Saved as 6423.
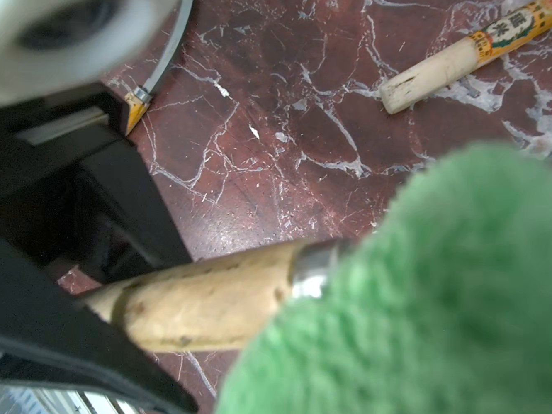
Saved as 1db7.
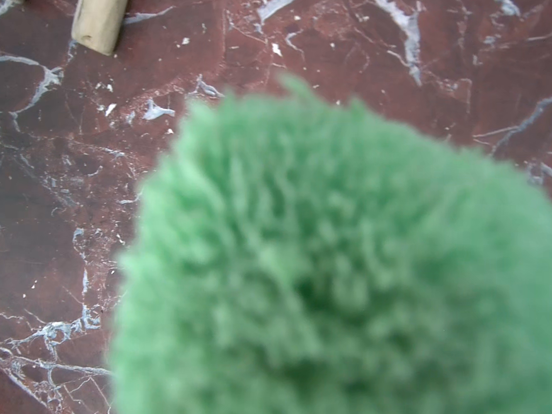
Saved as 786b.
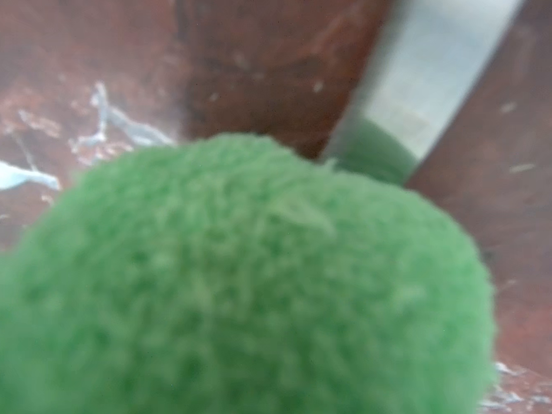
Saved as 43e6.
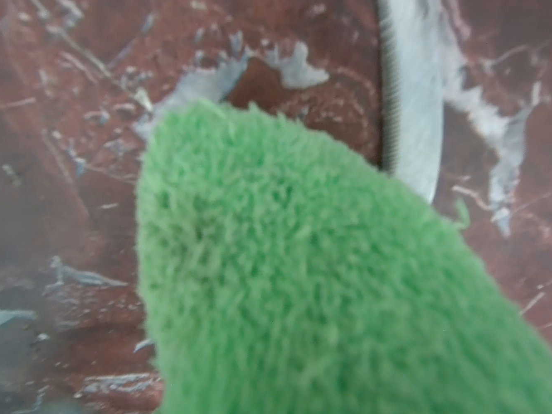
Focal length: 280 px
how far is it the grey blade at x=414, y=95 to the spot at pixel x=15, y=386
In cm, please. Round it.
About 20 cm.

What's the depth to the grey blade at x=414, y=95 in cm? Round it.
I'd estimate 7 cm.

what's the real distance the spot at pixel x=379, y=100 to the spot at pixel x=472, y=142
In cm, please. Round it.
They're about 3 cm apart.

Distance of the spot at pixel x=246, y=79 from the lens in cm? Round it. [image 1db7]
19 cm from the camera.

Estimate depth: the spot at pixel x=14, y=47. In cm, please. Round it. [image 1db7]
It's about 24 cm away.

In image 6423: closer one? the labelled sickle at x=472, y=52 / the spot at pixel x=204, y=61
The labelled sickle at x=472, y=52.

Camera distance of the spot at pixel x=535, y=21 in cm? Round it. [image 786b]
It's about 4 cm away.

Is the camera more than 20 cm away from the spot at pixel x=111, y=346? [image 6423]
No.

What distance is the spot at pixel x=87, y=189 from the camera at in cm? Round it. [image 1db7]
About 25 cm.

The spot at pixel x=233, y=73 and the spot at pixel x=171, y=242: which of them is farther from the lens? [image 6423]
The spot at pixel x=233, y=73, by depth.

